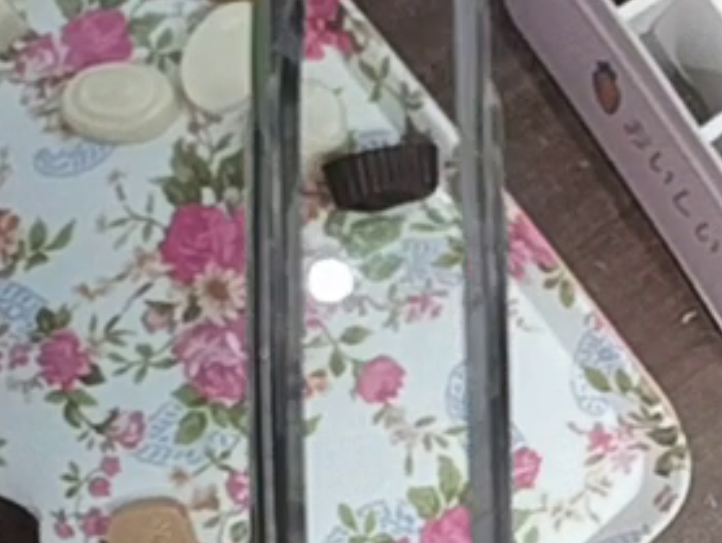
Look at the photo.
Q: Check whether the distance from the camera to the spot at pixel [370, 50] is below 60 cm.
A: yes
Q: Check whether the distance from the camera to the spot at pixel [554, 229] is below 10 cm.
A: no
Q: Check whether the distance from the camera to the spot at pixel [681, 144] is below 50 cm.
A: yes
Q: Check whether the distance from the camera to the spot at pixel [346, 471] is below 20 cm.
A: no
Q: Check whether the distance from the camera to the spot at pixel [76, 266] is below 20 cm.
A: no
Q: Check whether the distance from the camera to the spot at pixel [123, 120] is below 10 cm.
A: no
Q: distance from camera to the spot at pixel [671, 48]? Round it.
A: 30 cm
